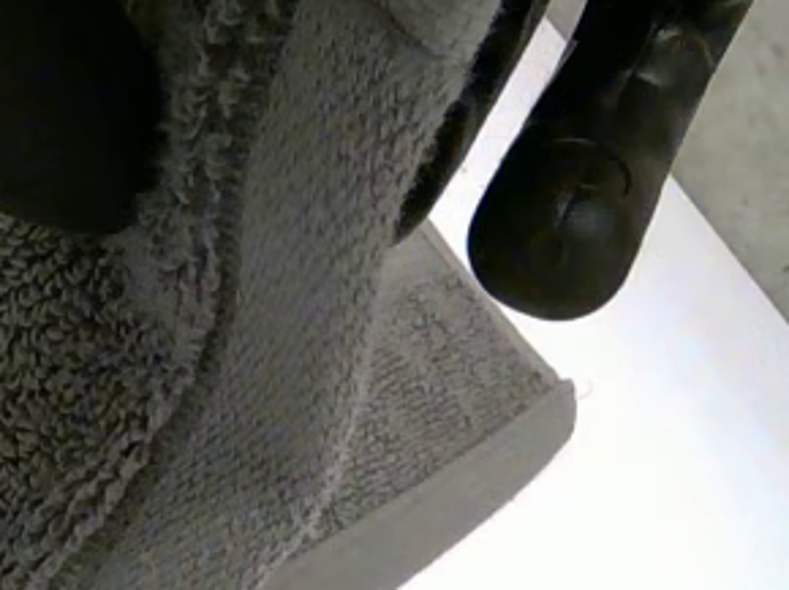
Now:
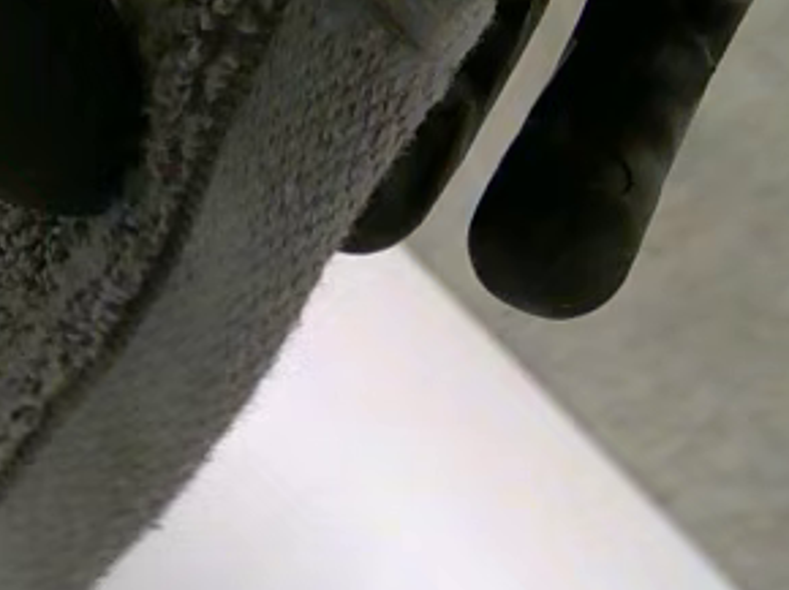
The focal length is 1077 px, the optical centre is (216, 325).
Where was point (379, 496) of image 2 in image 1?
[721, 453]
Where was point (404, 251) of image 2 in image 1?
[679, 188]
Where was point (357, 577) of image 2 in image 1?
[726, 542]
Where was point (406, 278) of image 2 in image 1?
[689, 217]
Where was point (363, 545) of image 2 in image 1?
[722, 506]
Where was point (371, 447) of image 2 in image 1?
[704, 398]
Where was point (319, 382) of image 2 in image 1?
[649, 319]
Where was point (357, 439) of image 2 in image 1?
[691, 387]
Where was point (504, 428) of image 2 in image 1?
out of view
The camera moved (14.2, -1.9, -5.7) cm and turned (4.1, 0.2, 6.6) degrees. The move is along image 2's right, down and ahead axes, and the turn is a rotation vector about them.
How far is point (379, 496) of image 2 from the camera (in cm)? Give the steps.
Same point in image 1: (721, 453)
Lens distortion: small
With the camera's turn undone = (721, 453) rotated by (-4.1, -0.2, -6.6) degrees = (737, 472)
Disparity in x = 737 − 379 = 358 px
Pixels from centre = 737 − 216 = 521 px
Depth = (focal length × move right − pixels from centre × move ahead) / disparity = (1077 × 14.2 − 521 × (-5.7)) / 358 = (15293.4 − (-2969.7)) / 358 = 18263.1 / 358 = 51.0 cm
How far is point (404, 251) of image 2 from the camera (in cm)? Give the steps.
Same point in image 1: (679, 188)
Lens distortion: small
With the camera's turn undone = (679, 188) rotated by (-4.1, -0.2, -6.6) degrees = (657, 214)
Disparity in x = 657 − 404 = 253 px
Pixels from centre = 657 − 216 = 441 px
Depth = (focal length × move right − pixels from centre × move ahead) / disparity = (1077 × 14.2 − 441 × (-5.7)) / 253 = (15293.4 − (-2513.7)) / 253 = 17807.1 / 253 = 70.4 cm
